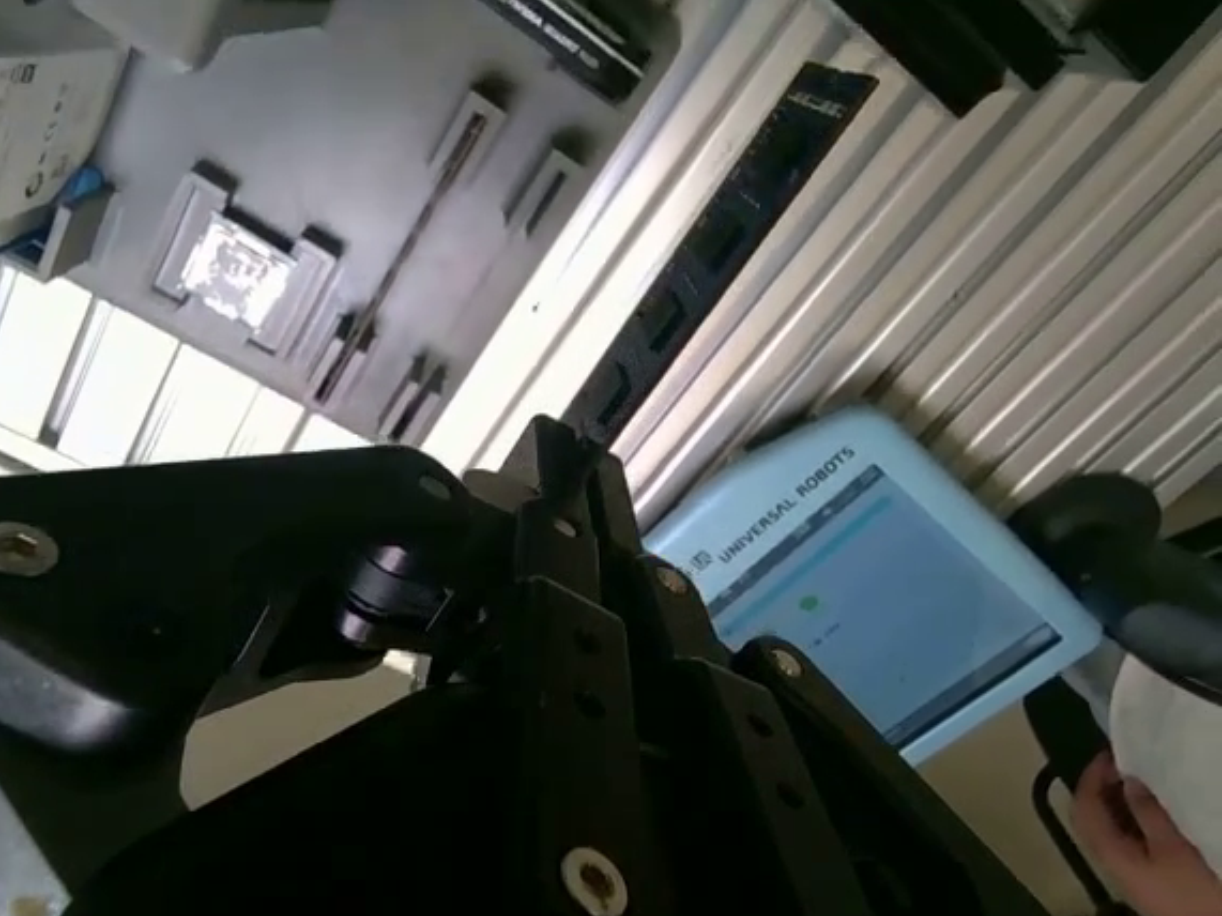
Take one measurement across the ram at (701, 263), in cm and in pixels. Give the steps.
Physical size: about 7.2 cm
Edge pixels: (581, 427), (844, 70)
Size in the image = sqrt((844 - 581)^2 + (427 - 70)^2) = 443 px
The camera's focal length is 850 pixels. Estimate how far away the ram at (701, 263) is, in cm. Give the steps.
Depth = focal length * physical size / size in the image = 850 * 7.2 / 443 = 13.8 cm
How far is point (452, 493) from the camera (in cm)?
11.2
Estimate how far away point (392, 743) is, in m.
0.079
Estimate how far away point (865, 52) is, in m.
0.324
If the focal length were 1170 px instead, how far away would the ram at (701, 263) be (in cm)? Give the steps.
Depth = focal length * physical size / size in the image = 1170 * 7.2 / 443 = 19.0 cm
